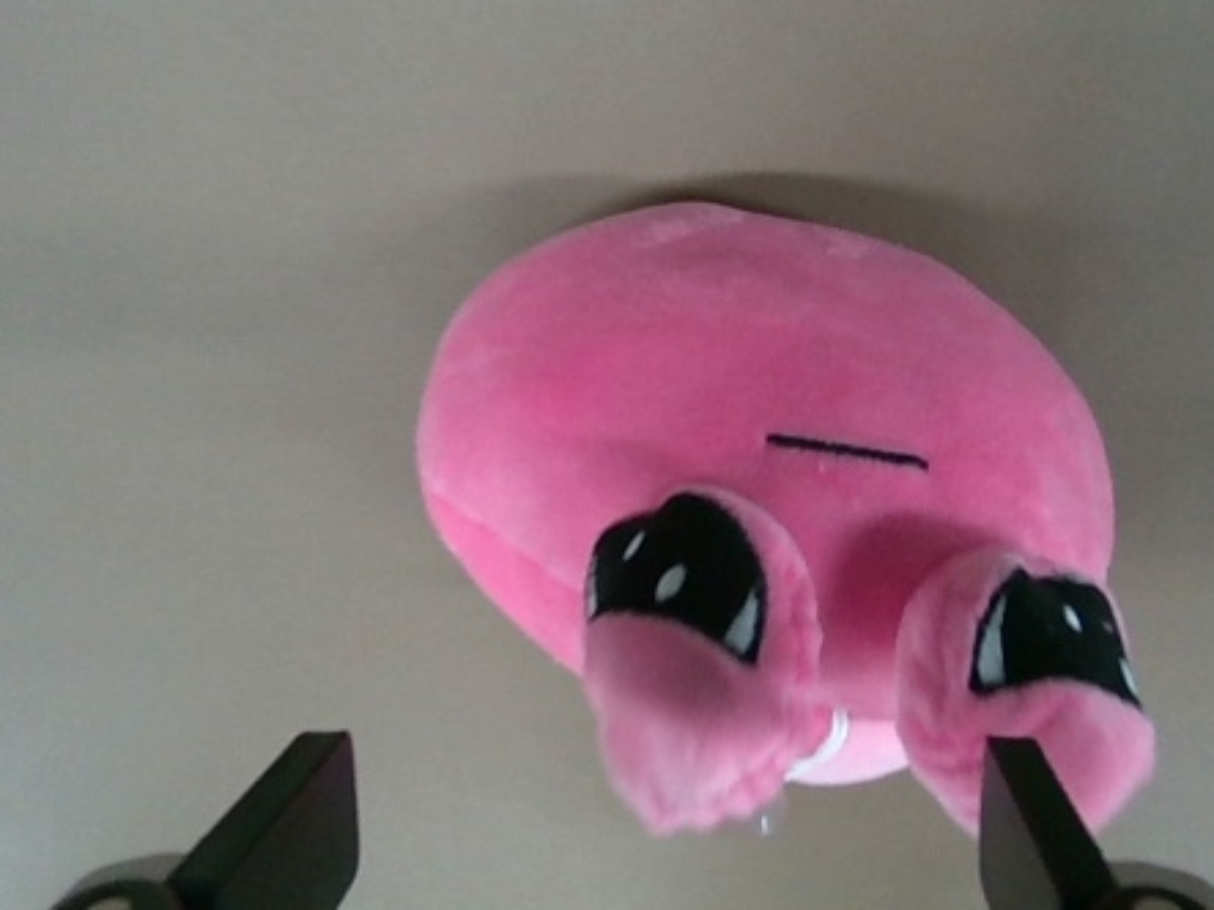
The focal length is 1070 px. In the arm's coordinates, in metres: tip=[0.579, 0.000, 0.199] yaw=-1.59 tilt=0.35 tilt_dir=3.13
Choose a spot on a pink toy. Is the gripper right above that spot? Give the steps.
Pink toy: pixel (754, 461)
Going straight down, the gripper lands at: (669, 772)
Error right in the picture: about 0.016 m
Error up in the picture: about 0.018 m
Picture right, in the arm's axes = (cos(yaw), sin(yaw)) = (cos(-1.59), sin(-1.59)) = (-0.019, -1.000)
Picture up, in the arm's axes = (-sin(yaw), cos(yaw)) = (1.000, -0.019)
Move = error right * picture right + error up * picture up = 0.016 * (-0.019, -1.000) + 0.018 * (1.000, -0.019) = (0.018, -0.016) m
Goal = tip + move = (0.579, 0.000) + (0.018, -0.016) = (0.597, -0.016) m
Length of the move = sqrt(0.018^2 + (-0.016)^2) = 0.024 m
Lined up (within 0.02 m)? 0.024 >= 0.02, so no
